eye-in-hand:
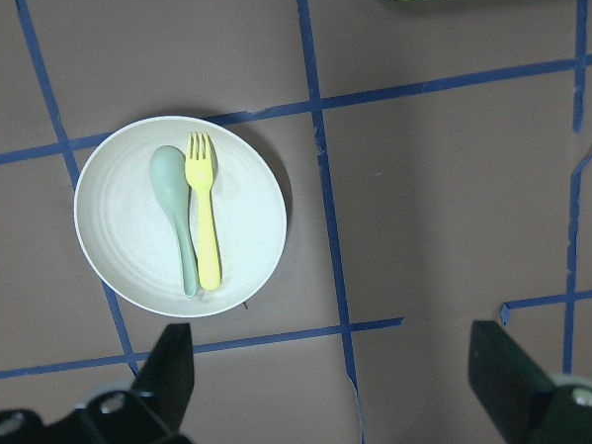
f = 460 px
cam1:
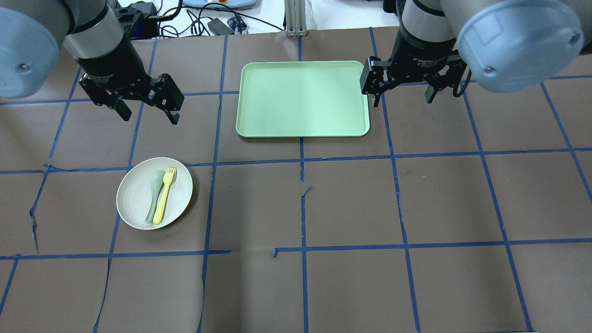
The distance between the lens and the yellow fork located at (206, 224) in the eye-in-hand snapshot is forty-five centimetres.
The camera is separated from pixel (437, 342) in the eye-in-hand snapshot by fifty centimetres.
